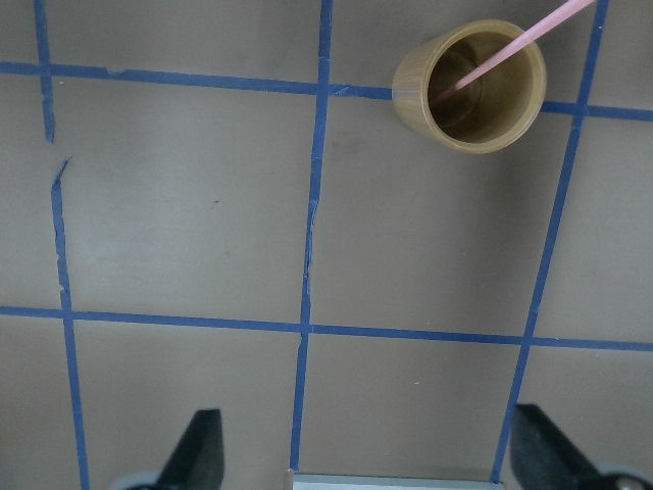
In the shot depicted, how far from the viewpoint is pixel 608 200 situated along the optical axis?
461 millimetres

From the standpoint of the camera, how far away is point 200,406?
52.4 centimetres

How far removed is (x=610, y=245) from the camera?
18.69 inches

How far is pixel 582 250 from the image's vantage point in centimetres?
47.6

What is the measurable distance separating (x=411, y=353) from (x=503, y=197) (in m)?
0.188

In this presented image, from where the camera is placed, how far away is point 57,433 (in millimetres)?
531

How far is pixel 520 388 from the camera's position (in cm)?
52.4

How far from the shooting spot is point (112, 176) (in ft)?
1.461

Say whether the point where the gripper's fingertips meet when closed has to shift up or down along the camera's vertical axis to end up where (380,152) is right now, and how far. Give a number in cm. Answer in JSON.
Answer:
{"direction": "up", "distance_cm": 14.4}

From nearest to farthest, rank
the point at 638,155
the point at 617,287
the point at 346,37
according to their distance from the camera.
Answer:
the point at 346,37 → the point at 638,155 → the point at 617,287

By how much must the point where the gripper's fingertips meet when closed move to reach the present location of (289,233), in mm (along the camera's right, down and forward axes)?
(-50, -69, 305)

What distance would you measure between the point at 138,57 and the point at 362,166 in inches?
8.67

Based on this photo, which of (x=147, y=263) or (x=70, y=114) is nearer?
(x=70, y=114)

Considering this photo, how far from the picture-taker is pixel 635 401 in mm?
533

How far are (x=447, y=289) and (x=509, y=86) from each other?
0.213 m

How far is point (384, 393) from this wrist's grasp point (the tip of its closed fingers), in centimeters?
38.1

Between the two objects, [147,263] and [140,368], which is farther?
[140,368]

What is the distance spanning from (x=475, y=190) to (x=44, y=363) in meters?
0.482

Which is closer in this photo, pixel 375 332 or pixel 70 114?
pixel 70 114

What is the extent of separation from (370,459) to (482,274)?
0.833ft

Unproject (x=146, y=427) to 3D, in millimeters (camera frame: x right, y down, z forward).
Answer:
(-204, 204, 531)

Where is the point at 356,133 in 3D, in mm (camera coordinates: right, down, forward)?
(26, -103, 436)

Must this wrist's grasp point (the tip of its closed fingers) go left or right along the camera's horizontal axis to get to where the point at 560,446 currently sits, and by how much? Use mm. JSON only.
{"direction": "right", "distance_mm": 46}

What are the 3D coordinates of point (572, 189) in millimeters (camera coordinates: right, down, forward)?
(235, -54, 456)

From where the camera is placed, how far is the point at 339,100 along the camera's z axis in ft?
1.403

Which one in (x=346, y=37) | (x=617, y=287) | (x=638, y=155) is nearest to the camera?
(x=346, y=37)

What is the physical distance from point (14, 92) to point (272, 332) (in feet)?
1.073
